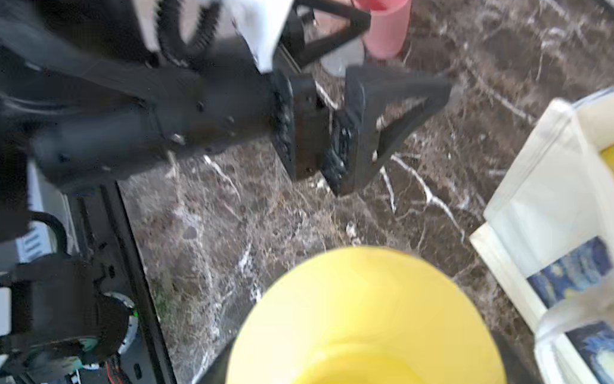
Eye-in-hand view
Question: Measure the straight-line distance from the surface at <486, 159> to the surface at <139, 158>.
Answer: Approx. 40.8 centimetres

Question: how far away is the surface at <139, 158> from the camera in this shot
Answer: Approx. 20.2 centimetres

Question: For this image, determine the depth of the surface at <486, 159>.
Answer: Approx. 47.4 centimetres

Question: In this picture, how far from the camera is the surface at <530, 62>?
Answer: Approx. 50.0 centimetres

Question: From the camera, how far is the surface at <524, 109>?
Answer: Approx. 48.3 centimetres

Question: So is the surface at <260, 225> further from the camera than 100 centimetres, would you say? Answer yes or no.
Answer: No

